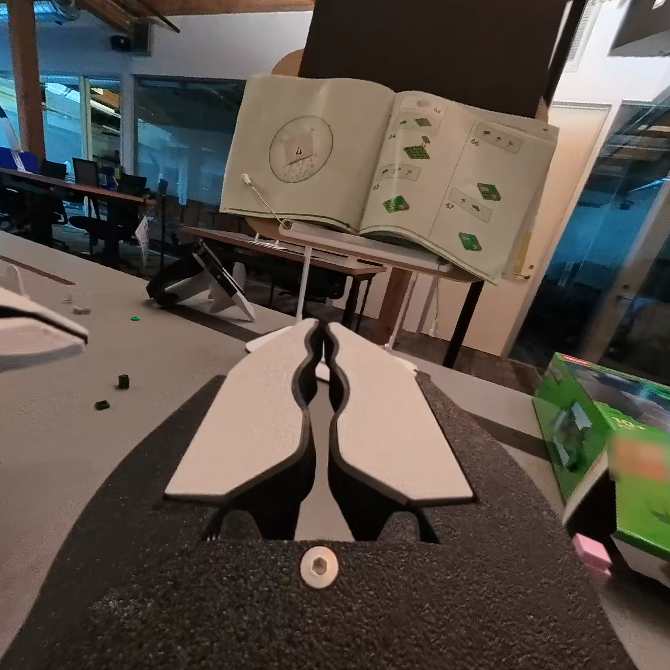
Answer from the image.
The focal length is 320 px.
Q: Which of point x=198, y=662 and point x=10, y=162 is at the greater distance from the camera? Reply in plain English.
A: Between point x=198, y=662 and point x=10, y=162, the greater distance from the camera belongs to point x=10, y=162.
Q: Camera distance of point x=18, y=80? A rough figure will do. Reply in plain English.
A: The scene depth at point x=18, y=80 is 3.6 m.
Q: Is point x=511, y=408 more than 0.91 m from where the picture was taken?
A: no
